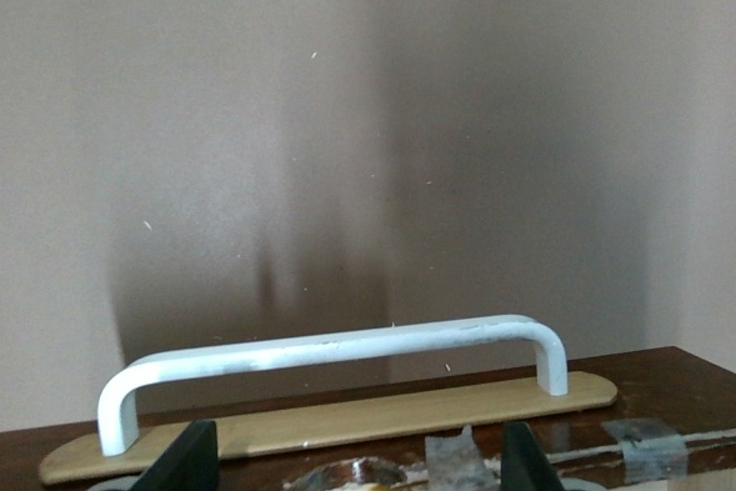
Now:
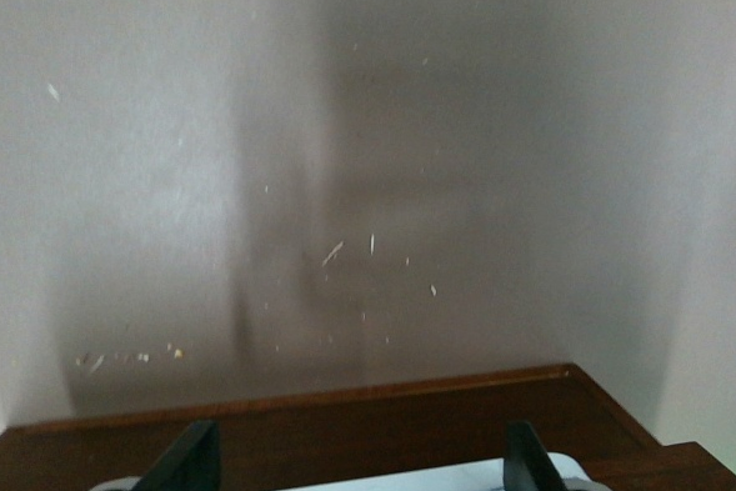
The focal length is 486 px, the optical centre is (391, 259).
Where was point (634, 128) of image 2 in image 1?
[613, 222]
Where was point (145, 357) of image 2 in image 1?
hidden
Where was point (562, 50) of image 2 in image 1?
[543, 165]
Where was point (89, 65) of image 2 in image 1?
[173, 203]
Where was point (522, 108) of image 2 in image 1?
[514, 212]
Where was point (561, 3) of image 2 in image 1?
[538, 129]
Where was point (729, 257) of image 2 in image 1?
[720, 329]
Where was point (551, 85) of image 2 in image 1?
[536, 193]
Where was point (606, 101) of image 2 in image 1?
[586, 202]
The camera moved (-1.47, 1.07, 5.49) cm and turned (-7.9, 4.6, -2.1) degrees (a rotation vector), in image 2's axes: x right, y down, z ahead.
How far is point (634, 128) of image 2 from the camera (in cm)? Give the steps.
In image 1: (613, 222)
Lens distortion: small
Without the rotation = (613, 222) rotated by (7.9, -4.6, 2.1) degrees = (573, 163)
Shift in x = 573 - 634 = -61 px
Pixels from centre = 573 - 391 = 182 px
Depth = (focal length * move right - pixels from centre * move ahead) / shift = (486 * (-1.47) - 182 * 5.49) / (-61) = (-714.42 - 999.18) / (-61) = -1713.6 / (-61) = 28.1 cm
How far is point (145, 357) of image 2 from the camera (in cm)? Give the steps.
In image 1: hidden, so can't triangulate
Depth by eye ≈ 26.9 cm
